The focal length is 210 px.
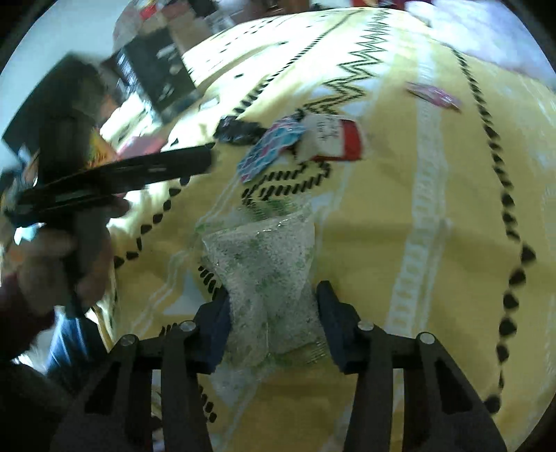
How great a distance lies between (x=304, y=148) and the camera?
18.3 cm

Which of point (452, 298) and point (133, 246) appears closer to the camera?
point (452, 298)

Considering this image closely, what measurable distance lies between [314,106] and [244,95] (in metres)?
0.14

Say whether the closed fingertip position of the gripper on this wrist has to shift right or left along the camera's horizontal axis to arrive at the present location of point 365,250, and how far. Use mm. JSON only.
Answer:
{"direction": "right", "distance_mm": 58}

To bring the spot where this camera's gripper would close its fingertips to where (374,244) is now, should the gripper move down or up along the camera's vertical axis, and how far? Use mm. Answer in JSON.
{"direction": "up", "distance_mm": 28}

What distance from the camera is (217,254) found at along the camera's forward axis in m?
0.12

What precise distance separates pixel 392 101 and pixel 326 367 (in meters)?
0.28

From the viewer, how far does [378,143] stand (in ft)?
0.56

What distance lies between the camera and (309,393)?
0.326ft

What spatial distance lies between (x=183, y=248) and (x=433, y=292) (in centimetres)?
20.1

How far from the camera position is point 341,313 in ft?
0.28

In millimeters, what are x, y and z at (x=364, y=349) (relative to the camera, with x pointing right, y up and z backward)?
(33, -45, -67)

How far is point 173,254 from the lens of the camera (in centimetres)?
18.0

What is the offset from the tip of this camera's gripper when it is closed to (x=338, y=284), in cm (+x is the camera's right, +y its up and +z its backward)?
(3.8, 0.3, -0.2)

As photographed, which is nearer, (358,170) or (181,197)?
(358,170)

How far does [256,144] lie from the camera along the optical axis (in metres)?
0.21

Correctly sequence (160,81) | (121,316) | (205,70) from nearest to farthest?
(121,316), (160,81), (205,70)

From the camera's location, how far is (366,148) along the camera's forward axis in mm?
173

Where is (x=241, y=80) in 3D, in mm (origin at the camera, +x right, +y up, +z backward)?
(-69, 288, -327)

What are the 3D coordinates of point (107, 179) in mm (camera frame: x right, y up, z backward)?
(-103, 31, -96)

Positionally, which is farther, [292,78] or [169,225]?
[292,78]

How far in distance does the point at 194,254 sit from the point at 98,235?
0.09m

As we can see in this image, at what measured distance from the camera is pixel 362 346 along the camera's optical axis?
0.07 meters

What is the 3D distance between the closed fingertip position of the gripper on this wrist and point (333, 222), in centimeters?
6.2

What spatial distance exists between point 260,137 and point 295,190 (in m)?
0.09

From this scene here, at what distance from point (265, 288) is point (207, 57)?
79.7 cm

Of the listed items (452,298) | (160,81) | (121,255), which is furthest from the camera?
(160,81)
